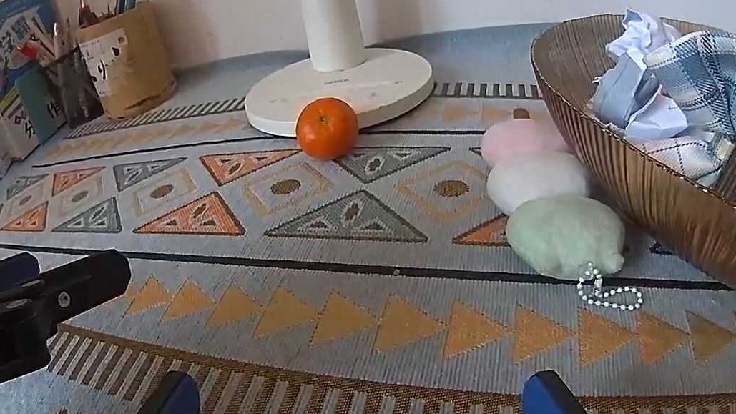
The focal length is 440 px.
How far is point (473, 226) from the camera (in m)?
0.214
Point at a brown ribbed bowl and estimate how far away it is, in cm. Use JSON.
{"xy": [676, 208], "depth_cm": 11.8}
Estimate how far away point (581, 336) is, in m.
0.157
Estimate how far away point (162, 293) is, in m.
0.215
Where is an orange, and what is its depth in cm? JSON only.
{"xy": [326, 124], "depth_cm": 25.9}
